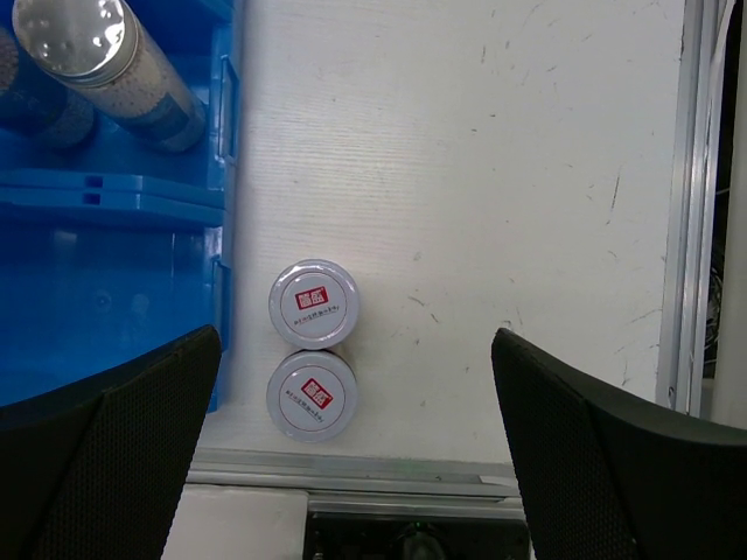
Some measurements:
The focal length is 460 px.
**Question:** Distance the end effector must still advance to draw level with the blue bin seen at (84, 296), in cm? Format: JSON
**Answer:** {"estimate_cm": 15.3}

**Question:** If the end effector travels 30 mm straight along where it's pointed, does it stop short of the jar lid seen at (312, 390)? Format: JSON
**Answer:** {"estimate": true}

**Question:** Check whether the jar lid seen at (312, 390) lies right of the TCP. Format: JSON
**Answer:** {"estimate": false}

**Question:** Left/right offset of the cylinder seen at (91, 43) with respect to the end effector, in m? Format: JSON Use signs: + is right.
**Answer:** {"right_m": -0.144}

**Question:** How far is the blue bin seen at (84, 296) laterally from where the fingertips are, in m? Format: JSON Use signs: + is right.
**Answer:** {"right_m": -0.241}

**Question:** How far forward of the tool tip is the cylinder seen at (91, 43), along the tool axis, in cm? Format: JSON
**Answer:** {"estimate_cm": 16.8}

